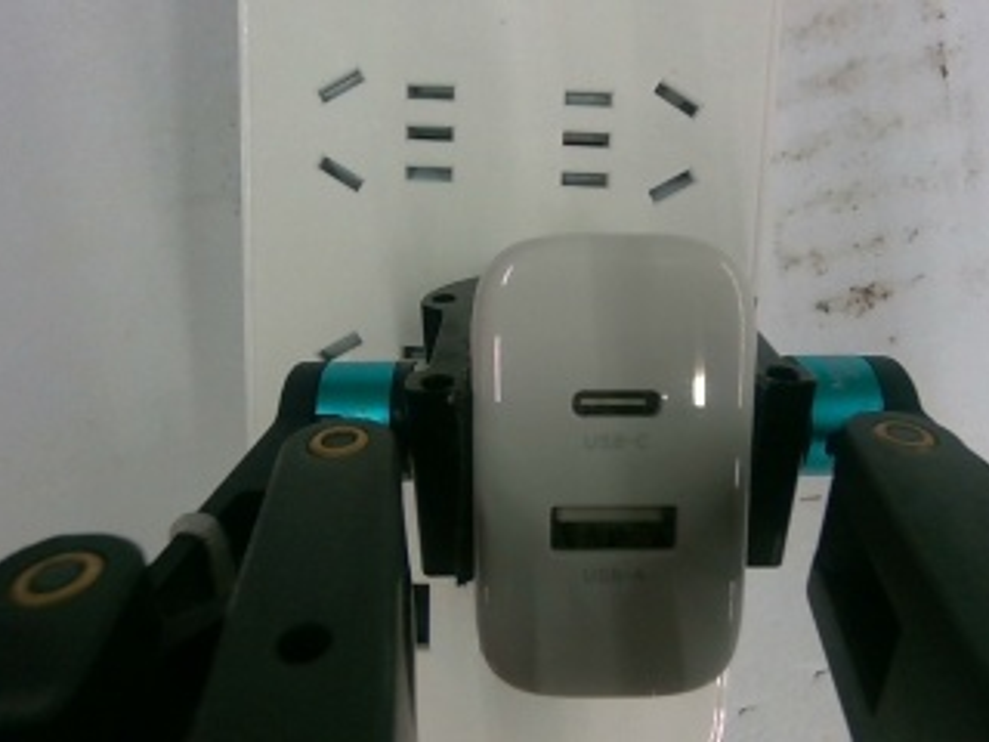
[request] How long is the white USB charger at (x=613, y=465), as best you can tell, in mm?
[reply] Looks like 55 millimetres.
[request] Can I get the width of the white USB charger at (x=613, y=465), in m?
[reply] I'd say 0.032 metres.
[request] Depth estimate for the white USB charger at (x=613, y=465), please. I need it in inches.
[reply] 3.1 inches.
